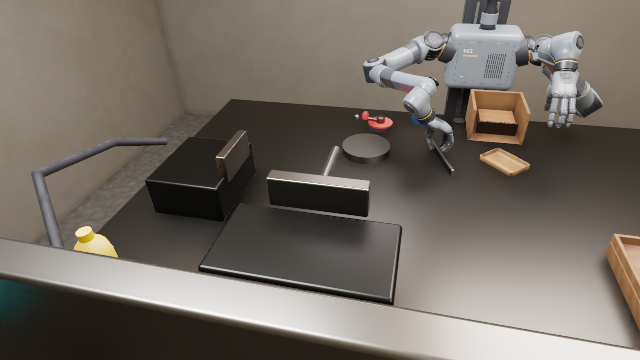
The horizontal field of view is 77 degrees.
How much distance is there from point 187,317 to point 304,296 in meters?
0.145

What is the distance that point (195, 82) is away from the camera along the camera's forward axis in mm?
3641

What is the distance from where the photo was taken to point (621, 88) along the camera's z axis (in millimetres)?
2835

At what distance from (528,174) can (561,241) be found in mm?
330

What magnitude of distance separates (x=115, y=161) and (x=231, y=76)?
1.186 metres

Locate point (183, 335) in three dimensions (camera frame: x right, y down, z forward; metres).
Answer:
(-0.176, 0.200, 0.519)

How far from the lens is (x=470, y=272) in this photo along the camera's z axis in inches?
40.96

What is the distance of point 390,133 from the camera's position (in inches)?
65.13

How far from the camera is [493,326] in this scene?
0.459 meters

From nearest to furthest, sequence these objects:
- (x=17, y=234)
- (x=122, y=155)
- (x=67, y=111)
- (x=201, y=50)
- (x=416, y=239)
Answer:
(x=416, y=239) → (x=17, y=234) → (x=67, y=111) → (x=122, y=155) → (x=201, y=50)

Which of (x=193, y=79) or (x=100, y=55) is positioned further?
(x=193, y=79)

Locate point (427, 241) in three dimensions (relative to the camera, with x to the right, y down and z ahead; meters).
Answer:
(0.303, 0.173, 1.138)

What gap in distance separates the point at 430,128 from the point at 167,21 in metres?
2.807

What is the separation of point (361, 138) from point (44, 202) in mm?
1048

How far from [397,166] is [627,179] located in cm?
75.5

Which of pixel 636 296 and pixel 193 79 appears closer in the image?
pixel 636 296

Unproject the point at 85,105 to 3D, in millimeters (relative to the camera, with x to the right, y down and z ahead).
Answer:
(-1567, -498, 2697)

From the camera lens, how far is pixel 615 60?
2745 millimetres

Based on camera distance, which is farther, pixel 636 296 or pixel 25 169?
pixel 25 169

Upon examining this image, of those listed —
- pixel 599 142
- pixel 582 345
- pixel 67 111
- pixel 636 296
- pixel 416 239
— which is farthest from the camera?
pixel 67 111

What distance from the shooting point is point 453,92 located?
1983 mm

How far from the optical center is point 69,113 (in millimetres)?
2579

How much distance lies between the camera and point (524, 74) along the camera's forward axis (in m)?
2.935
